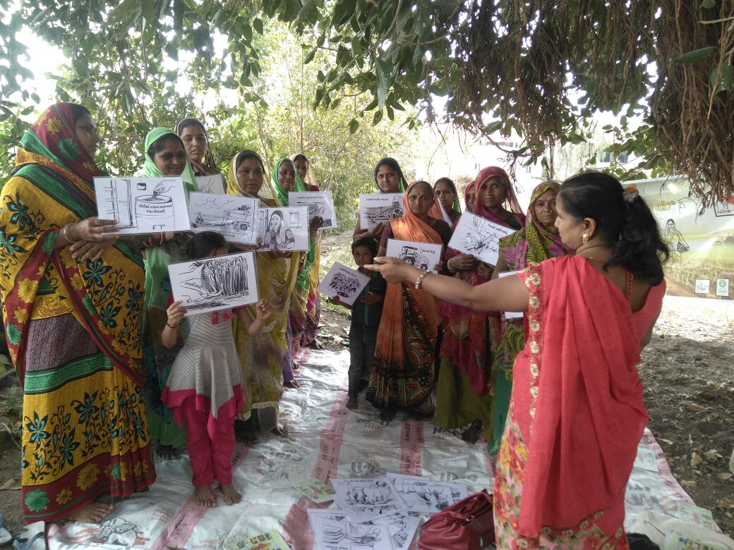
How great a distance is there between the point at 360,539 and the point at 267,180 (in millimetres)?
2966

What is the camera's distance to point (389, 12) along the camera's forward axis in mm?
2121

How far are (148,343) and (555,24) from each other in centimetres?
316

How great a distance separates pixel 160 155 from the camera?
2771 millimetres

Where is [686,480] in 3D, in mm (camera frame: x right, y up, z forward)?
(2180, -1404, 3162)

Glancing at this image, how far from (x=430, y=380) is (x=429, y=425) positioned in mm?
359

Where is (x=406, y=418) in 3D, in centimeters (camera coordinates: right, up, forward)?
(32, -119, 384)

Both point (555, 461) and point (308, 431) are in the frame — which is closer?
point (555, 461)

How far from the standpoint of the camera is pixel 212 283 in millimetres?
2434

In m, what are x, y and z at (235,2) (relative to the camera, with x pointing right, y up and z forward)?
(-0.68, 1.42, 2.41)

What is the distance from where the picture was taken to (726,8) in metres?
2.05

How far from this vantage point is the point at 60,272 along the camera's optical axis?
2307 mm

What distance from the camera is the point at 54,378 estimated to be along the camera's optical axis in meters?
2.30

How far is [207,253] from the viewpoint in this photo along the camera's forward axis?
2.61 metres

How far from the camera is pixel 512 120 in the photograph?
3.42 m

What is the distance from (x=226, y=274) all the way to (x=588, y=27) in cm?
263

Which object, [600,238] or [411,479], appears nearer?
[600,238]

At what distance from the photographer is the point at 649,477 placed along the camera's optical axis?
3.06 meters

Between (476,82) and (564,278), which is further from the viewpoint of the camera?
(476,82)

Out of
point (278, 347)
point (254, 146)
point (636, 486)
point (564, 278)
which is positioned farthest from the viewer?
point (254, 146)

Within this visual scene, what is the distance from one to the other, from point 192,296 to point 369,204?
2011 mm

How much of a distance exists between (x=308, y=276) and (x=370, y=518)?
10.2ft

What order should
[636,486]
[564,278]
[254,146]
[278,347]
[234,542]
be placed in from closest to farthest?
[564,278] → [234,542] → [636,486] → [278,347] → [254,146]
